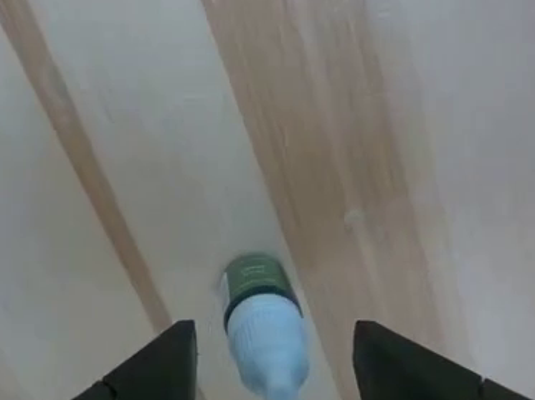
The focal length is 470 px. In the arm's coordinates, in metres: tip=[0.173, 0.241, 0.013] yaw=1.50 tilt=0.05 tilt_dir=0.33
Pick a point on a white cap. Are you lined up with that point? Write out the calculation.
White cap: pixel (266, 329)
Spot straight below the gripper: (276, 336)
Gap right in the picture ~ -0.003 m
Gap up in the picture ~ 0.004 m
Picture right, in the arm's axes = (cos(yaw), sin(yaw)) = (cos(1.50), sin(1.50)) = (0.071, 0.997)
Picture up, in the arm's axes = (-sin(yaw), cos(yaw)) = (-0.997, 0.071)
Move = gap right * picture right + gap up * picture up = -0.003 * (0.071, 0.997) + 0.004 * (-0.997, 0.071) = (-0.004, -0.003) m
New position = tip + move = (0.173, 0.241) + (-0.004, -0.003) = (0.169, 0.238) m
Distance to move = sqrt((-0.004)**2 + (-0.003)**2) = 0.005 m
Lined up (within 0.02 m)? 0.005 < 0.02, so yes
